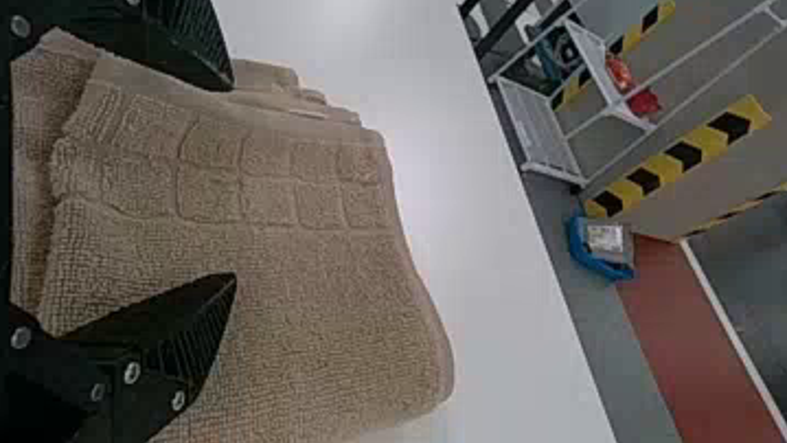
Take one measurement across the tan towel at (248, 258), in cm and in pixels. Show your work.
Actual size ≈ 17.7 cm
Opposite edges: (52, 243), (412, 271)
Size in the image = √((412 - 52)² + (271 - 243)²) = 361 px
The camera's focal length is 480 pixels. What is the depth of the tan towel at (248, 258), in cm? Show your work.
Distance from the camera = focal length × actual size / size in the image = 480 × 17.7 / 361 = 23.5 cm
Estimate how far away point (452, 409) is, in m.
0.277
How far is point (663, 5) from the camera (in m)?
2.117
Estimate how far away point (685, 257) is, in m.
2.631
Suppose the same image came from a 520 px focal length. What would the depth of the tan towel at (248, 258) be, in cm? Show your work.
Distance from the camera = focal length × actual size / size in the image = 520 × 17.7 / 361 = 25.5 cm
